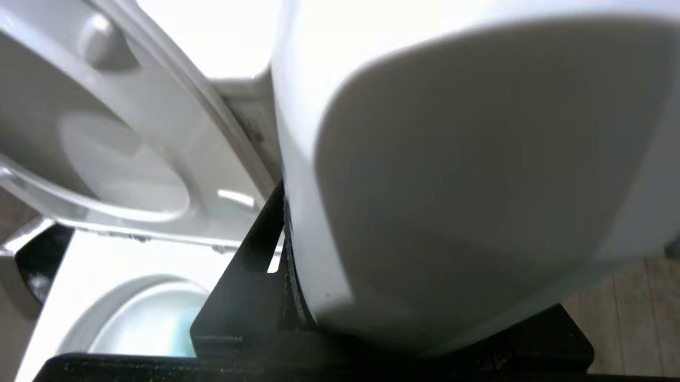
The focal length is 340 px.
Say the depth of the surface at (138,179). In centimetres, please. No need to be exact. 43
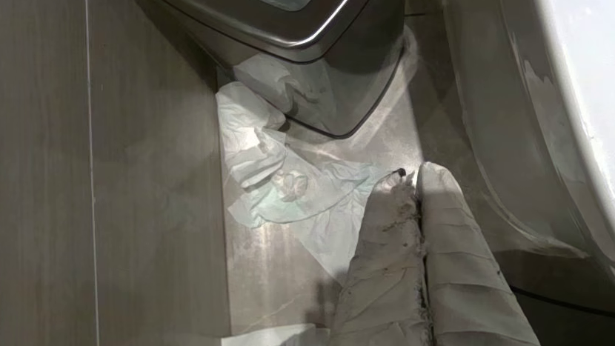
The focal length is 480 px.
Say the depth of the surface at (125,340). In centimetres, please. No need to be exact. 44
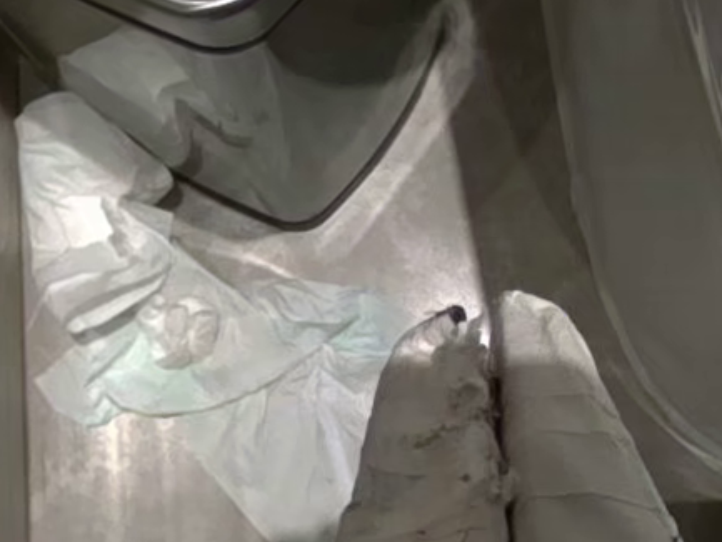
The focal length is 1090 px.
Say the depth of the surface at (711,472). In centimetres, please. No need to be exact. 64
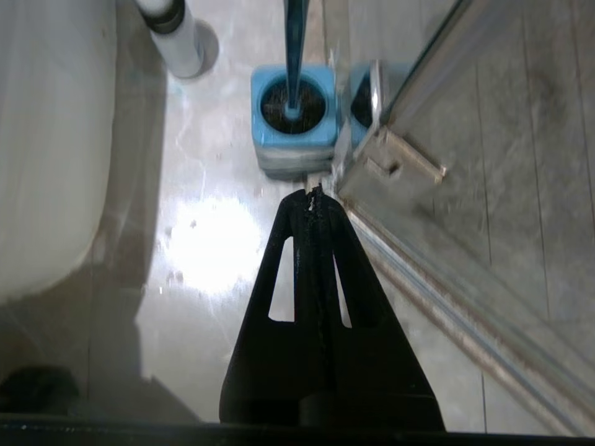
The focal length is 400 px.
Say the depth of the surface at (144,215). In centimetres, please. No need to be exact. 62
